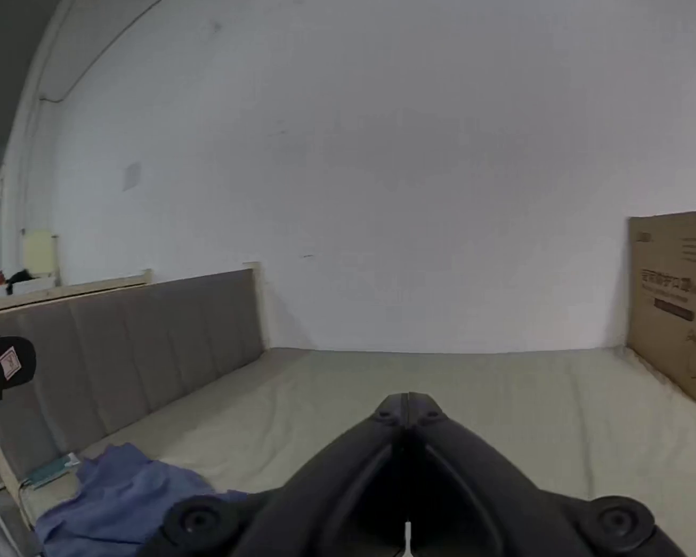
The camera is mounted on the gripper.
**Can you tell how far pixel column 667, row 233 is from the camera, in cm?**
53.1

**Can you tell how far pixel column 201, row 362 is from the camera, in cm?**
95.9

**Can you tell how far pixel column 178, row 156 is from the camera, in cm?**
148.2

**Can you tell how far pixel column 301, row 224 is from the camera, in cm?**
123.1

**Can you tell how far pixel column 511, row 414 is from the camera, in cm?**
59.6

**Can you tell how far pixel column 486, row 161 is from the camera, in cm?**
93.4

